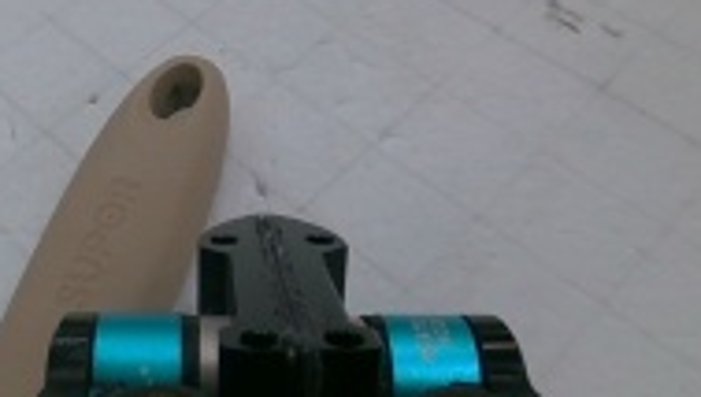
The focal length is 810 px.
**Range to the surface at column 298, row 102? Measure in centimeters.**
15.7 cm.

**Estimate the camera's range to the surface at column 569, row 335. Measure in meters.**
0.134 m or so.

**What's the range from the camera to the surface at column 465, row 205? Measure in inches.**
5.8 in or so.

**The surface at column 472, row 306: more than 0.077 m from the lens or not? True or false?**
true

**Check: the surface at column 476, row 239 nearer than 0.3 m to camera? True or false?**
true

